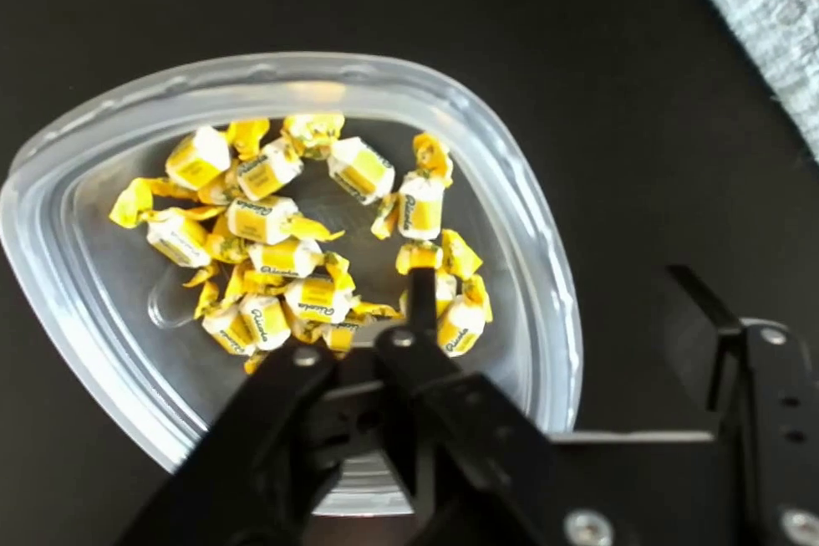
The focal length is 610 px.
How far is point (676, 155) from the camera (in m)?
0.201
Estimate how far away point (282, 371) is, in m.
0.111
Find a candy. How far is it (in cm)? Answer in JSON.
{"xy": [360, 170], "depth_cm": 20.8}
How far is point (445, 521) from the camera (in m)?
0.082
